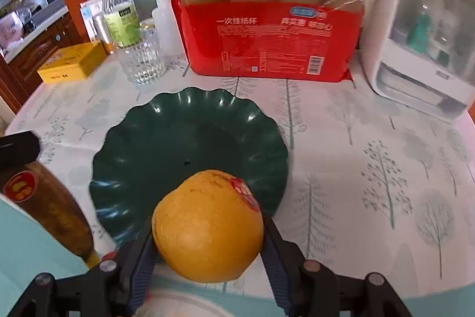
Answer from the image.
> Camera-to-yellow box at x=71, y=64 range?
16.5 inches
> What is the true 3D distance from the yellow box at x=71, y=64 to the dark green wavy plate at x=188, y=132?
13.9 inches
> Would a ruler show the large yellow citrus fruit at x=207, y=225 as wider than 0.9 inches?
yes
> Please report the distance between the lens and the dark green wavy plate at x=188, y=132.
12.1 inches
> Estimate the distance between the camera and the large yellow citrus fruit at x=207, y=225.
3.4 inches
